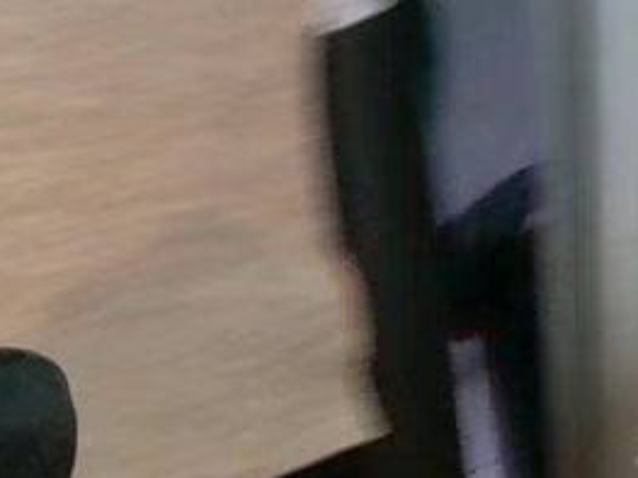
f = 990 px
Prompt: Looking at this photo, what's the depth of the spot at <175, 71>? Answer in m.
Response: about 0.453 metres

Prompt: Tell me the distance between the camera and the spot at <171, 287>. Answer in m.
Response: about 0.483 metres

Prompt: Out of the spot at <81, 35> and the spot at <357, 294>, which one is the farther away?
Response: the spot at <357, 294>

Prompt: Give the depth of the spot at <352, 367> relative to the camera. Answer in m.
Response: about 0.557 metres

Prompt: Camera distance of the spot at <190, 268>? Answer in m.
Response: about 0.487 metres

Prompt: I want to know how far the spot at <81, 35> is from the spot at <357, 294>. Answer in m.
Response: about 0.208 metres

Prompt: Depth reading at the spot at <619, 185>? Answer in m.
Response: about 0.528 metres

Prompt: Roughly how far is the spot at <175, 71> from the spot at <190, 268> in the actual scene? Answer in m.
Response: about 0.097 metres

